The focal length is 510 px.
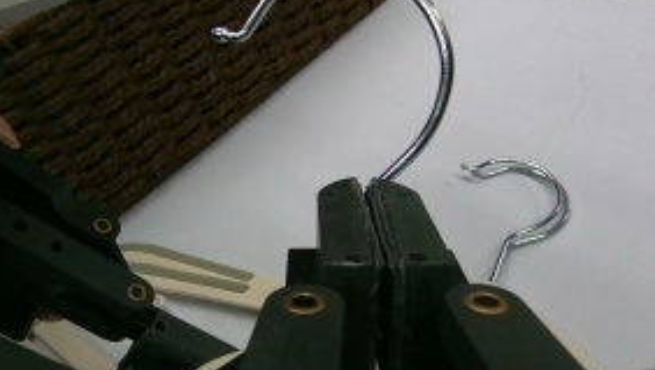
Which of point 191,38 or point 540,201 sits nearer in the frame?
point 540,201

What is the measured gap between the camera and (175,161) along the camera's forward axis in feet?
1.025

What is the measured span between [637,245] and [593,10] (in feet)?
0.628

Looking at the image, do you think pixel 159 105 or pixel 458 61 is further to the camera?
pixel 458 61

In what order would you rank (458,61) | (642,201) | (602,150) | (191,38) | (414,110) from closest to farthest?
(642,201)
(602,150)
(191,38)
(414,110)
(458,61)

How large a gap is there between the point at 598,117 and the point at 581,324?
127mm

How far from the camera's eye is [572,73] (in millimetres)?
307

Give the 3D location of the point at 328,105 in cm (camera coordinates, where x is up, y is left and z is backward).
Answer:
(5.2, -0.1, -33.5)

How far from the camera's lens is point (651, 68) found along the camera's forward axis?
296mm

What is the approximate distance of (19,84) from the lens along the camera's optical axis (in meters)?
0.235

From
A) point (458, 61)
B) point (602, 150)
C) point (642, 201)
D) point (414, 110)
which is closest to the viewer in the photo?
point (642, 201)

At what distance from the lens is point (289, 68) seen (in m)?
0.351

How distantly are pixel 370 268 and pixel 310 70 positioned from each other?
30.3 cm

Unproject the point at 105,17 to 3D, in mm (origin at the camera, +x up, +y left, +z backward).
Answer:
(84, 111, -250)

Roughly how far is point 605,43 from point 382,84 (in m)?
0.141

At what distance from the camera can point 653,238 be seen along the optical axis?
22.6cm

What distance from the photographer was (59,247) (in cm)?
13.5

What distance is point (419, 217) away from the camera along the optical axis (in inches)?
3.63

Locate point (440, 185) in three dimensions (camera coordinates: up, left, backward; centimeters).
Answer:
(0.0, -6.0, -27.1)

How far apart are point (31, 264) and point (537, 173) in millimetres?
230

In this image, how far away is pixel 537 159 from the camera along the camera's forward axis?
26.9 centimetres

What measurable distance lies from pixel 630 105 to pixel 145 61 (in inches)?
10.53
